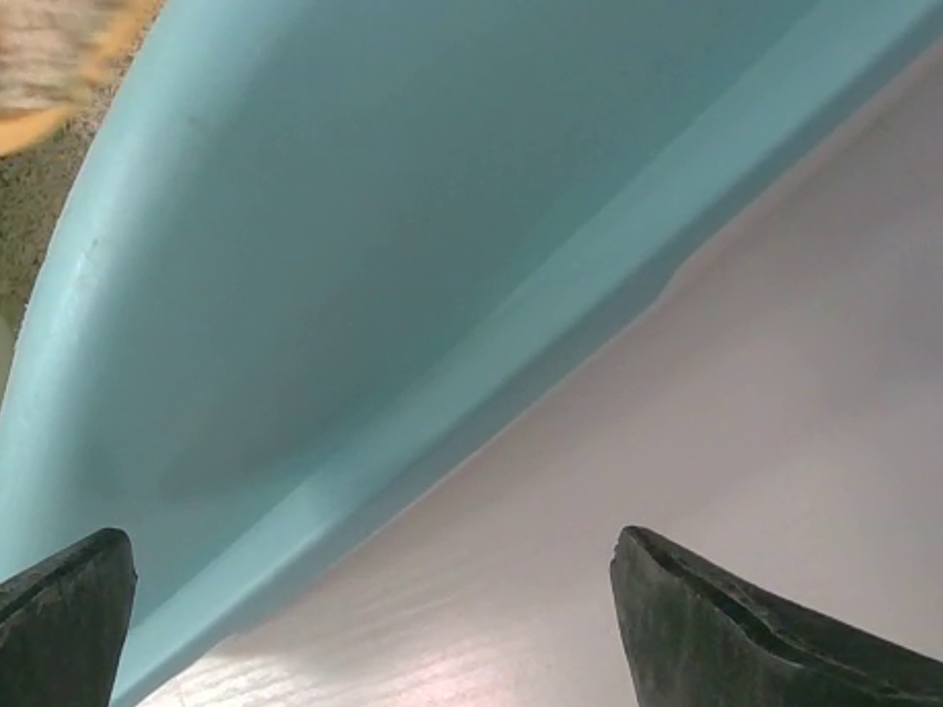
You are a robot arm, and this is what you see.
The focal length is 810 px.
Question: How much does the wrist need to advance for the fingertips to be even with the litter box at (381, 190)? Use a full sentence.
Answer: In the pointing direction, the distance still to close between the jaws and the litter box is 0.022 metres.

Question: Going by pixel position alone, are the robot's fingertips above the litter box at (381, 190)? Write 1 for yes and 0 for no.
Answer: 0.

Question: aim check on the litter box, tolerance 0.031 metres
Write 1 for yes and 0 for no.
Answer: 0

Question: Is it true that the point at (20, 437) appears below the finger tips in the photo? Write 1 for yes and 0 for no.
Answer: 0.

